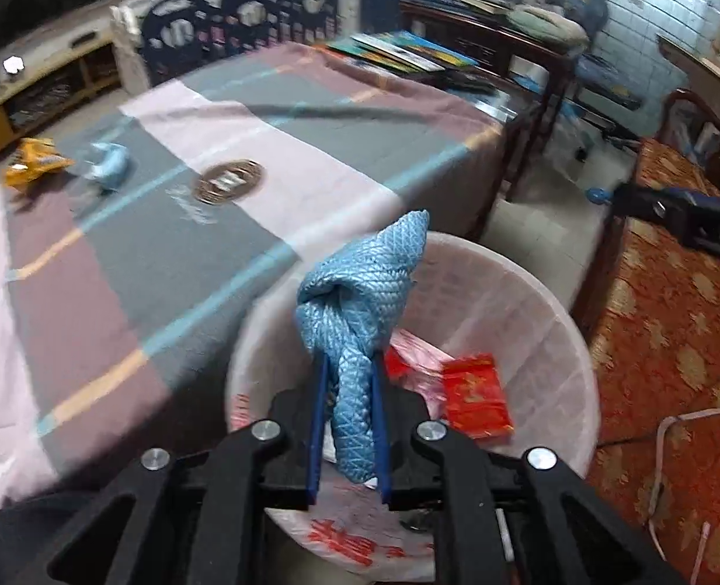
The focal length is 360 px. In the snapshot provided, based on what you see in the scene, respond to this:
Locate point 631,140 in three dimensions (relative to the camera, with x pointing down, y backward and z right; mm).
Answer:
(-845, -1493, 1586)

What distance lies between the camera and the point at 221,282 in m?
0.29

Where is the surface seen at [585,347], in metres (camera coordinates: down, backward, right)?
(0.049, -0.258, 0.191)

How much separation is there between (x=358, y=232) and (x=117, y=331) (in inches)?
9.33

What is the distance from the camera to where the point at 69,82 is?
1325 mm

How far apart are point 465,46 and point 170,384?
107.5 cm

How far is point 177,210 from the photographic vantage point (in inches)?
13.29

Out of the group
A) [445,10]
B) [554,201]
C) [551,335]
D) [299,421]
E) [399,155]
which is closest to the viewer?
[299,421]

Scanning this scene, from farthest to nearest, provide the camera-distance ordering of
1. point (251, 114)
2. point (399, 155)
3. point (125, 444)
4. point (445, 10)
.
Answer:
point (445, 10) > point (251, 114) > point (399, 155) > point (125, 444)

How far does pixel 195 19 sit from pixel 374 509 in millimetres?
1719

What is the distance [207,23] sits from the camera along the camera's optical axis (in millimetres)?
1128

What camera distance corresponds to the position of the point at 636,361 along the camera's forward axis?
0.36m

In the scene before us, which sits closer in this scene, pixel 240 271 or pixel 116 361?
pixel 116 361

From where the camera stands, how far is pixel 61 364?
22.4 cm

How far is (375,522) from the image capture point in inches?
9.74

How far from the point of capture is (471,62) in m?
0.61

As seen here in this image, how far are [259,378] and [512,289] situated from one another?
0.23 meters

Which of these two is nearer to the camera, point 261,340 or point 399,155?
point 261,340

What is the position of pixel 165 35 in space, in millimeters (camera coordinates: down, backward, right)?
(-1060, -1040, -803)

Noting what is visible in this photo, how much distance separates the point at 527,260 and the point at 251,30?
1.55 metres

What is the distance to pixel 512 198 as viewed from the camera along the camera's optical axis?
43.04 inches

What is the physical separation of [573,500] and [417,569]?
0.557 feet
